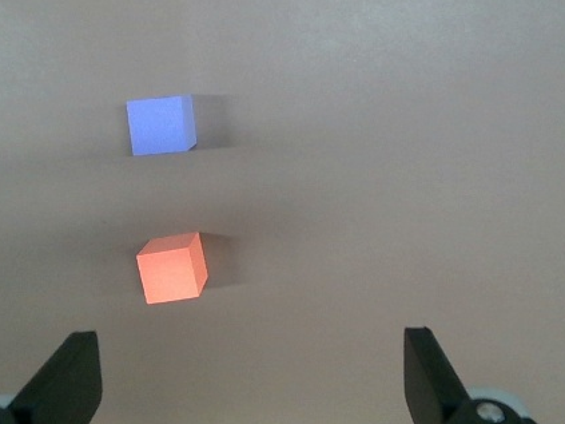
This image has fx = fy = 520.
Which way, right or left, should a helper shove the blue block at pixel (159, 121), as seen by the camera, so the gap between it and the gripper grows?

left

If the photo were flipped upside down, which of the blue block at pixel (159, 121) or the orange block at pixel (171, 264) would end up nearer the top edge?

the orange block

